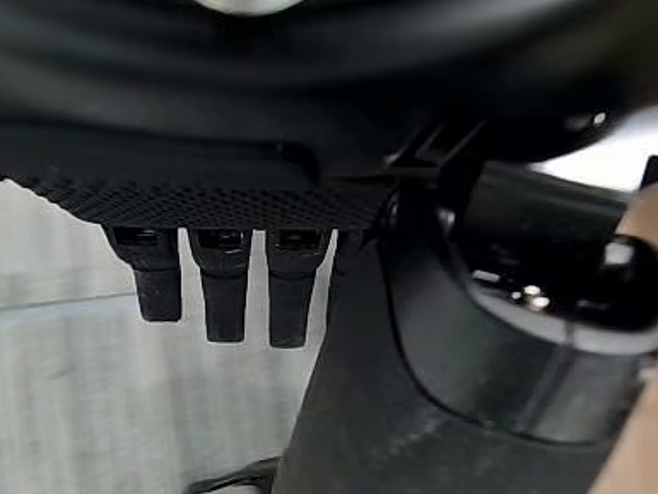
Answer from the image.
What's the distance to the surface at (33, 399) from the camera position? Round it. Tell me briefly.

About 0.56 m.

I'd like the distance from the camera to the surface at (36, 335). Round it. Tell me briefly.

Estimated at 0.58 m.

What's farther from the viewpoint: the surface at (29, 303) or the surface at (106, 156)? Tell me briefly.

I think the surface at (29, 303).

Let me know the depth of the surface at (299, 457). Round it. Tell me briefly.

Roughly 0.07 m.

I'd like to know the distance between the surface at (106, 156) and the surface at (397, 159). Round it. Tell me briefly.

I'd say 0.03 m.

